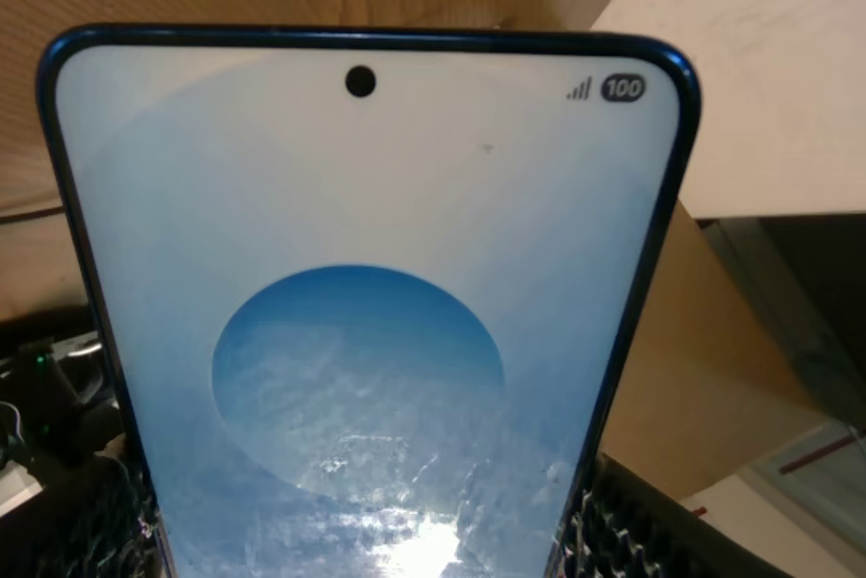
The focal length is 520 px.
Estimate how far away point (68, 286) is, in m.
0.45
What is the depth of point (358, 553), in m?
0.10
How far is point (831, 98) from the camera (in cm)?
49.3
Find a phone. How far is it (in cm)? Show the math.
Pixel: (369, 201)
Edge pixels: (92, 300), (642, 304)
Apparent span = √((642 − 92)² + (304 − 300)²) = 550 px
Actual span ≈ 8.0 cm
Distance = focal length × actual span ÷ apparent span = 520 × 8.0 ÷ 550 = 7.6 cm
